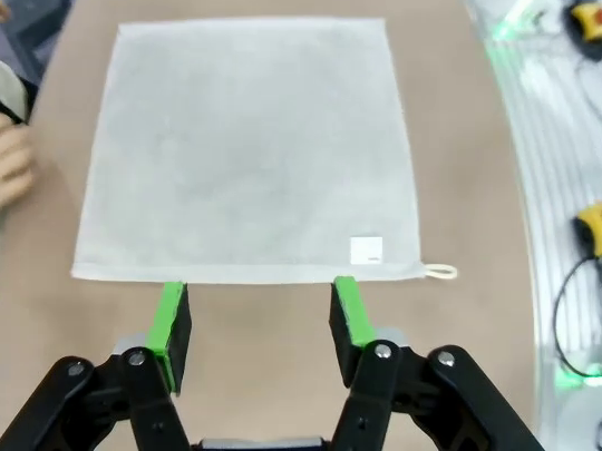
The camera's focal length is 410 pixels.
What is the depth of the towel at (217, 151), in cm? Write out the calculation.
Physical size ≈ 35.9 cm
Opposite edges: (91, 151), (409, 151)
Size in pixels = 409 - 91 = 318 px
Distance from the camera = focal length * physical size / size in pixels = 410 * 35.9 / 318 = 46.3 cm
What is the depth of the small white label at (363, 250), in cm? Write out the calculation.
Physical size ≈ 3.3 cm
Opposite edges: (350, 251), (383, 250)
Size in pixels = sqrt((383 - 350)^2 + (251 - 250)^2) = 33 px
Distance from the camera = focal length * physical size / size in pixels = 410 * 3.3 / 33 = 41.0 cm
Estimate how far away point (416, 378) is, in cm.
9.9
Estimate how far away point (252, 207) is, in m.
0.41
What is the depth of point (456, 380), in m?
0.09
